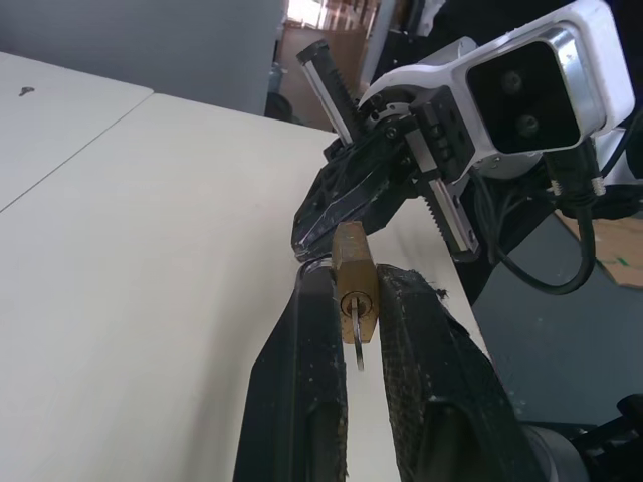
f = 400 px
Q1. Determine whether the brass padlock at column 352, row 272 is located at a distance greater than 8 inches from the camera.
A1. No

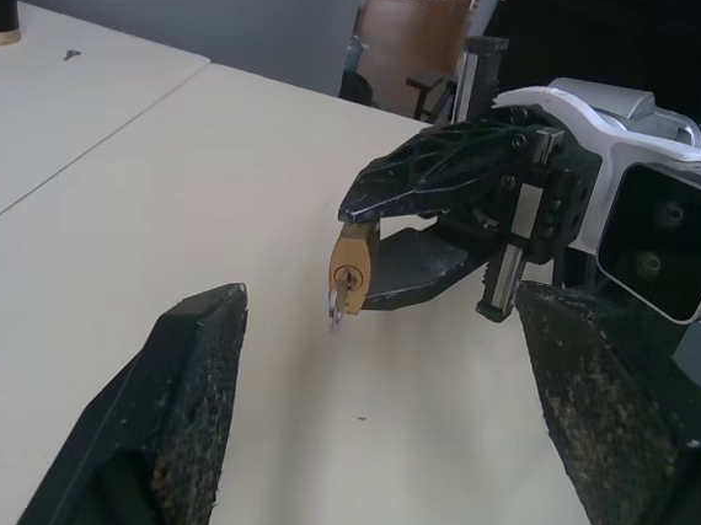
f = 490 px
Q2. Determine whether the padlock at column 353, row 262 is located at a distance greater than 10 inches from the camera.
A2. No

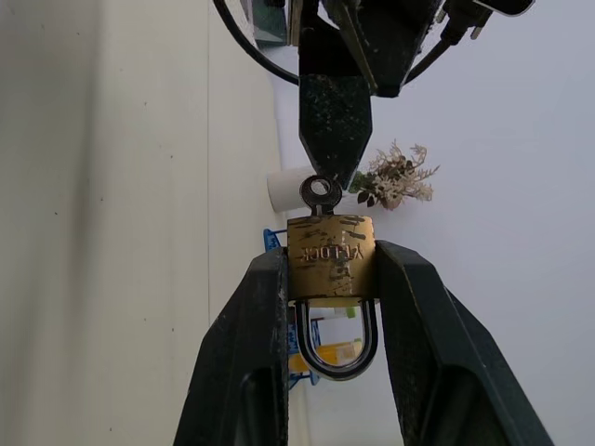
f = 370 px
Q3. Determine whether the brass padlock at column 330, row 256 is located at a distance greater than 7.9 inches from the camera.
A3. No

